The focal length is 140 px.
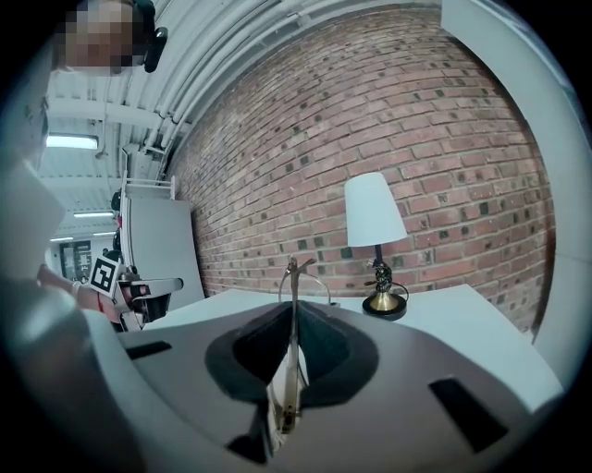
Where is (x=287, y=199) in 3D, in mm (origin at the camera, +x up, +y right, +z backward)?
(159, -37, -614)

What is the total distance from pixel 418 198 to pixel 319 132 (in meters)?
0.457

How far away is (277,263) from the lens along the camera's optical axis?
0.669m

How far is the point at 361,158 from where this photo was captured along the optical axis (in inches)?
17.47

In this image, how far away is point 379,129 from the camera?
394 mm

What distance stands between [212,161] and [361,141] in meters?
1.056

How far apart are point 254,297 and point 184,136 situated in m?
2.214

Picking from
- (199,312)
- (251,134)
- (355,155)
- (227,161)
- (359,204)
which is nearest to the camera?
(359,204)

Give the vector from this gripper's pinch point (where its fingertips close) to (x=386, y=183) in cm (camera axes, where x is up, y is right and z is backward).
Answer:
(18.1, 23.3, -19.6)

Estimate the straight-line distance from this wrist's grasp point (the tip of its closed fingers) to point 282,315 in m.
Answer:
0.015

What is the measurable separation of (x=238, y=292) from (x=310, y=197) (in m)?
0.697

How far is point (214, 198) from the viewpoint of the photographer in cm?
92.7

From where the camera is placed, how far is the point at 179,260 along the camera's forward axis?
2.934 ft

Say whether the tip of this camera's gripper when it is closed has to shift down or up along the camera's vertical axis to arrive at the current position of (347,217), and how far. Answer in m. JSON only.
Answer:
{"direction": "up", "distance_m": 0.099}

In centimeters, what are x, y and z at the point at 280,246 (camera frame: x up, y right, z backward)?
(-5.5, -7.0, -65.1)

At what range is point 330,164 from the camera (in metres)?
0.503

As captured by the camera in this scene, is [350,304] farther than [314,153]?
No

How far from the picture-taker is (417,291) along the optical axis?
372 mm

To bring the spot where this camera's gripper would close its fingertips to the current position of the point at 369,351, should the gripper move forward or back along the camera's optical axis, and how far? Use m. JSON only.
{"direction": "back", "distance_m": 0.062}

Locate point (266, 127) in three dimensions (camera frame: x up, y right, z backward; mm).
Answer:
(588, -156, -645)

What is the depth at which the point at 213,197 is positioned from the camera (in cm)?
93.3

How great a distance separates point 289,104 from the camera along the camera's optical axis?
563mm

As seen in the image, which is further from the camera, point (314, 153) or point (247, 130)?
point (247, 130)

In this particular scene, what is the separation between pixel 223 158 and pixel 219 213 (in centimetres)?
39.8

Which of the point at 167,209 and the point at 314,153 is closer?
the point at 314,153

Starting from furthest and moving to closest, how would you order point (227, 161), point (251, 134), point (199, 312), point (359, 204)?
point (227, 161) > point (251, 134) > point (199, 312) > point (359, 204)

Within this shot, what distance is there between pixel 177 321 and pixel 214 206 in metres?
0.767
